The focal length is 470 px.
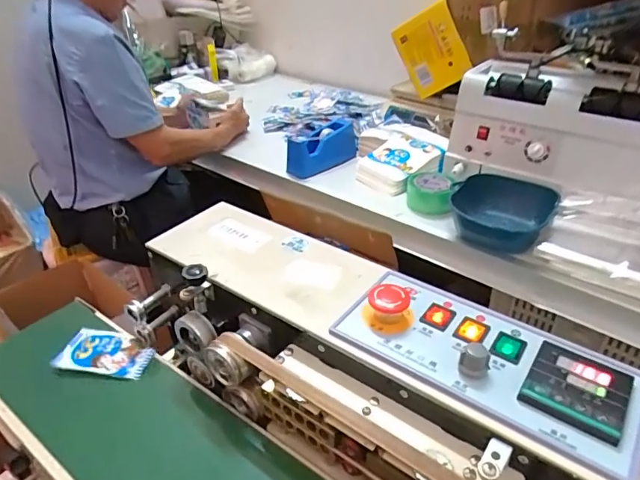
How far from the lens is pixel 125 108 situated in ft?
3.420

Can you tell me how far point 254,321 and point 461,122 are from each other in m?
0.815

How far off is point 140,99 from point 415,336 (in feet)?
2.917

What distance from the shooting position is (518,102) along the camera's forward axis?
3.353 feet

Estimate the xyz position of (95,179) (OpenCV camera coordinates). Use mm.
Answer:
(-535, -145, 1121)

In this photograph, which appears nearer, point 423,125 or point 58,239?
point 58,239

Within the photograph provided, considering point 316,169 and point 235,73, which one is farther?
point 235,73

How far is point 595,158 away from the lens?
95.2 cm

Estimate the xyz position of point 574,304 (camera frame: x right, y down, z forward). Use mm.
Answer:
(459, 117, 848)

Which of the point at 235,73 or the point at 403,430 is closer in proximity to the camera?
the point at 403,430

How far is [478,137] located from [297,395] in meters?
0.856

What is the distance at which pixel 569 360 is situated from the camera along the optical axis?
39.9 centimetres

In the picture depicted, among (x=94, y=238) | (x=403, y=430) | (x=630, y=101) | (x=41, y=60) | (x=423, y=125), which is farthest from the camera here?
(x=423, y=125)

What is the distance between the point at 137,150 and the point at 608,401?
3.615 ft

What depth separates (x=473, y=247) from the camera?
3.189 ft

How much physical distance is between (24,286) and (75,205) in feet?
0.863

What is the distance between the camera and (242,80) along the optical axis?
6.498 ft

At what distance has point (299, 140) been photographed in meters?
1.286

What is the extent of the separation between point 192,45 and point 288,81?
38.4cm

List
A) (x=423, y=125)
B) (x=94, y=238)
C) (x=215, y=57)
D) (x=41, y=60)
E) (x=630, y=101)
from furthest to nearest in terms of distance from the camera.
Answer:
(x=215, y=57), (x=423, y=125), (x=94, y=238), (x=41, y=60), (x=630, y=101)

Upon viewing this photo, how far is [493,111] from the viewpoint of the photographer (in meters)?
1.052

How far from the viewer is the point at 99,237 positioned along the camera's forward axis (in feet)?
4.101

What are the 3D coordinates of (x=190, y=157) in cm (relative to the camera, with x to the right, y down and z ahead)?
(-35.9, -22.9, 130.2)
